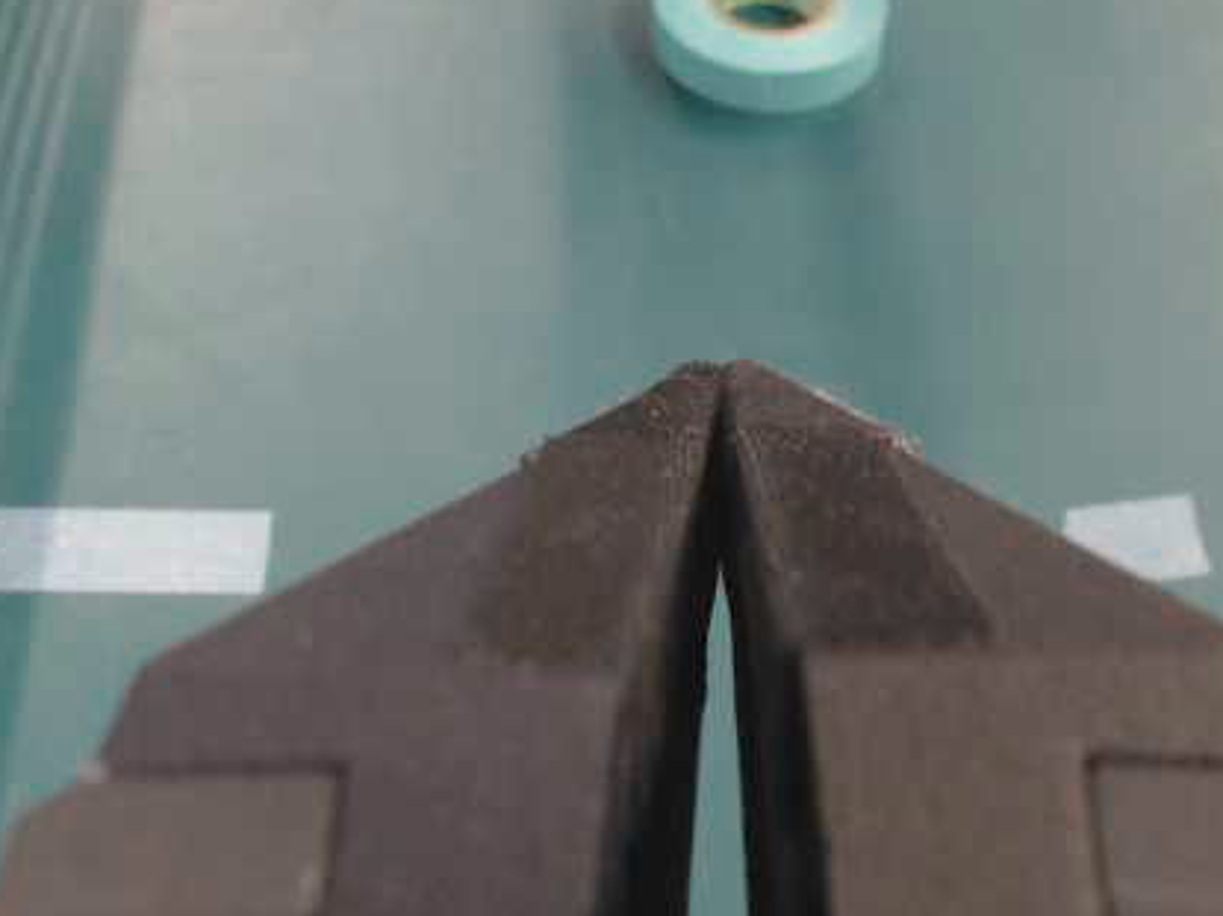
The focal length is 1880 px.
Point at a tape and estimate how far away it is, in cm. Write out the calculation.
Position in the image: (764, 13)
Endpoints: (655, 22), (885, 22)
Apparent size = 885 − 655 = 230 px
Real size ≈ 5.0 cm
Depth = focal length × real size ÷ apparent size = 1880 × 5.0 ÷ 230 = 40.9 cm
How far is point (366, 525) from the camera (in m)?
0.33
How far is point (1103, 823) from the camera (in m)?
0.07
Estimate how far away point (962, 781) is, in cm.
7.5
